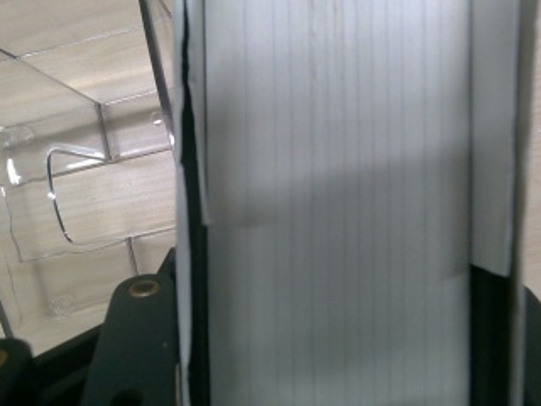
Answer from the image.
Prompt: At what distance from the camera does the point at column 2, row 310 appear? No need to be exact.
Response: Seen from the camera, the point at column 2, row 310 lies at a depth of 0.14 m.

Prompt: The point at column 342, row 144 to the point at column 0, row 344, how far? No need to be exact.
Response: From the point at column 342, row 144 to the point at column 0, row 344 it is 0.07 m.

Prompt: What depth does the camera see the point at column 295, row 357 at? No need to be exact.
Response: The camera is separated from the point at column 295, row 357 by 0.06 m.

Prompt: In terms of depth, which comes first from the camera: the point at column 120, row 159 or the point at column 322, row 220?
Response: The point at column 120, row 159 and the point at column 322, row 220 differ in depth, and the closer of them is the point at column 322, row 220.

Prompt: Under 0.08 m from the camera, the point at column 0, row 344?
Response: Yes

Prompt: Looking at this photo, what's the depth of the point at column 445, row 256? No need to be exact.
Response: The point at column 445, row 256 has a depth from the camera of 0.06 m.

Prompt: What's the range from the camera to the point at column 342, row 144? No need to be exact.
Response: Along the camera's viewing axis, the point at column 342, row 144 is 0.06 m out.

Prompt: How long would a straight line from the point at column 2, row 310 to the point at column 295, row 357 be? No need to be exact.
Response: The straight-line distance between the point at column 2, row 310 and the point at column 295, row 357 is 0.14 m.

